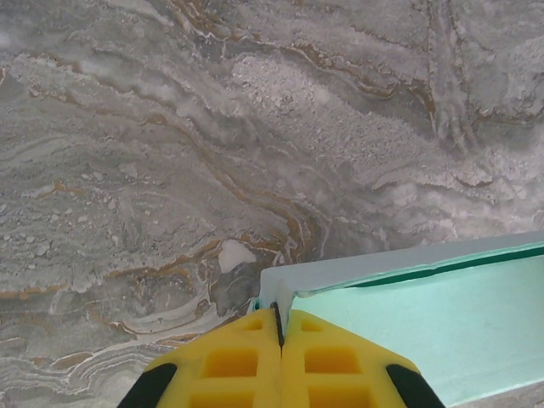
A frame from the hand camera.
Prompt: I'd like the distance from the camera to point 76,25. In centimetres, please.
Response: About 18.8 centimetres

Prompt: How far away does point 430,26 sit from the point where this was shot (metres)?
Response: About 0.287 metres

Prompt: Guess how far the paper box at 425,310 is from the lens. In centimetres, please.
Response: About 13.4 centimetres

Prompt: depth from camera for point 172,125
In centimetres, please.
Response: About 19.7 centimetres

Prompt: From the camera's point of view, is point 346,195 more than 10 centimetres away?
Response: Yes

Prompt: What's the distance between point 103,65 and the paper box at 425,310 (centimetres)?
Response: About 20.9 centimetres

